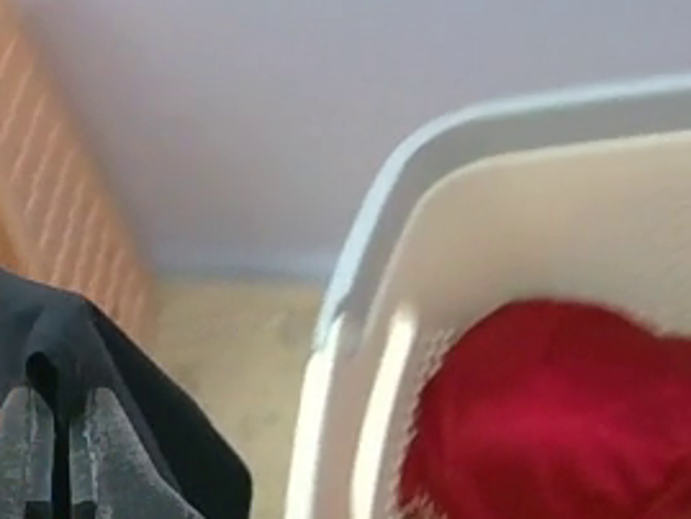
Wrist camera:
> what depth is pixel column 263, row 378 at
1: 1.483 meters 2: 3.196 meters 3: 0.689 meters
3
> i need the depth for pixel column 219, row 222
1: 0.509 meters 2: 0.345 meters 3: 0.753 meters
3
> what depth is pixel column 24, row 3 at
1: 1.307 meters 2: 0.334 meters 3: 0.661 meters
3
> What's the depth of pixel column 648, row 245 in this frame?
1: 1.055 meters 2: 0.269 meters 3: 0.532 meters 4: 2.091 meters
3
